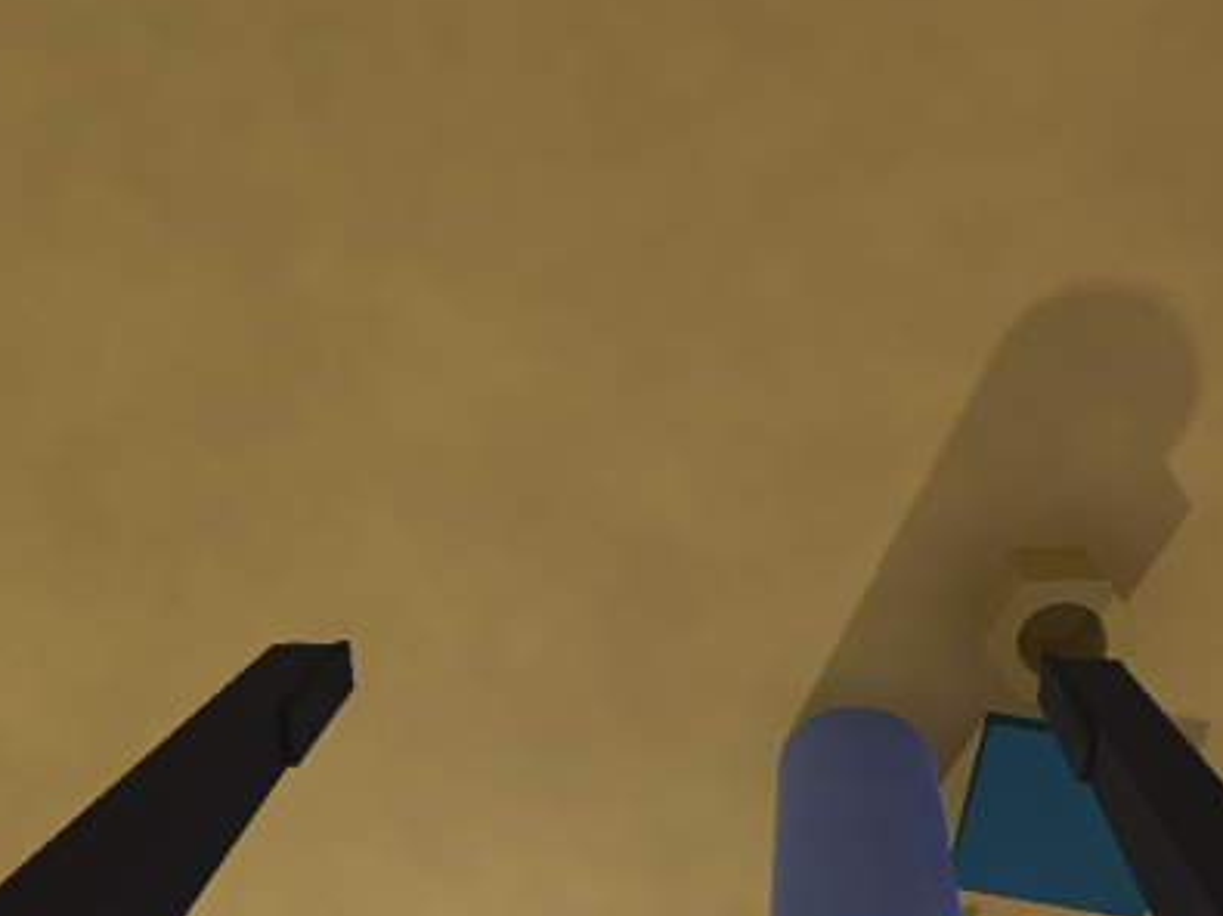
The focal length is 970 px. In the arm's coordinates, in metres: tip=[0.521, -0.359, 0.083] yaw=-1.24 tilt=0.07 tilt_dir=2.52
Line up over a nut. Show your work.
Nut: pixel (1044, 583)
Where the gripper would land: (757, 367)
Gap right in the picture ~ 0.069 m
Gap up in the picture ~ -0.044 m
Picture right, in the arm's axes = (cos(yaw), sin(yaw)) = (cos(-1.24), sin(-1.24)) = (0.325, -0.946)
Picture up, in the arm's axes = (-sin(yaw), cos(yaw)) = (0.946, 0.325)
Move = gap right * picture right + gap up * picture up = 0.069 * (0.325, -0.946) + (-0.044) * (0.946, 0.325) = (-0.019, -0.080) m
New position = tip + move = (0.521, -0.359) + (-0.019, -0.080) = (0.502, -0.439) m
Distance to move = sqrt((-0.019)**2 + (-0.080)**2) = 0.082 m
Lined up before the move (within 0.02 m)? 0.082 >= 0.02, so no
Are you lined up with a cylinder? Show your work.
Cylinder: pixel (862, 849)
Where the gripper would land: (757, 367)
Gap right in the picture ~ 0.028 m
Gap up in the picture ~ -0.091 m
Picture right, in the arm's axes = (cos(yaw), sin(yaw)) = (cos(-1.24), sin(-1.24)) = (0.325, -0.946)
Picture up, in the arm's axes = (-sin(yaw), cos(yaw)) = (0.946, 0.325)
Move = gap right * picture right + gap up * picture up = 0.028 * (0.325, -0.946) + (-0.091) * (0.946, 0.325) = (-0.077, -0.056) m
New position = tip + move = (0.521, -0.359) + (-0.077, -0.056) = (0.444, -0.415) m
Distance to move = sqrt((-0.077)**2 + (-0.056)**2) = 0.095 m
Lined up (within 0.02 m)? 0.095 >= 0.02, so no
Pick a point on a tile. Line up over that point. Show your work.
Tile: pixel (1038, 827)
Where the gripper would land: (757, 367)
Gap right in the picture ~ 0.078 m
Gap up in the picture ~ -0.122 m
Picture right, in the arm's axes = (cos(yaw), sin(yaw)) = (cos(-1.24), sin(-1.24)) = (0.325, -0.946)
Picture up, in the arm's axes = (-sin(yaw), cos(yaw)) = (0.946, 0.325)
Move = gap right * picture right + gap up * picture up = 0.078 * (0.325, -0.946) + (-0.122) * (0.946, 0.325) = (-0.090, -0.113) m
New position = tip + move = (0.521, -0.359) + (-0.090, -0.113) = (0.431, -0.472) m
Distance to move = sqrt((-0.090)**2 + (-0.113)**2) = 0.144 m
Lined up before the move (within 0.02 m)? 0.144 >= 0.02, so no
